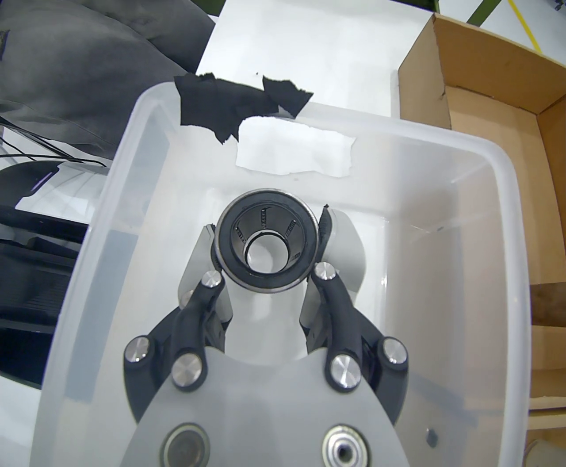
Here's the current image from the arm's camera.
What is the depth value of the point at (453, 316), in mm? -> It's roughly 114 mm from the lens.
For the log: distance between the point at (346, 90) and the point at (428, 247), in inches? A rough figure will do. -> Just about 8 in.
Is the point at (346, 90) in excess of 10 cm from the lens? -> yes
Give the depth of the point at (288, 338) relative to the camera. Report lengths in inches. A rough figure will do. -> 7 in.
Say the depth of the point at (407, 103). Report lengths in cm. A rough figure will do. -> Roughly 21 cm from the viewpoint.
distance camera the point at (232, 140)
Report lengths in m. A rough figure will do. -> That's 0.13 m.
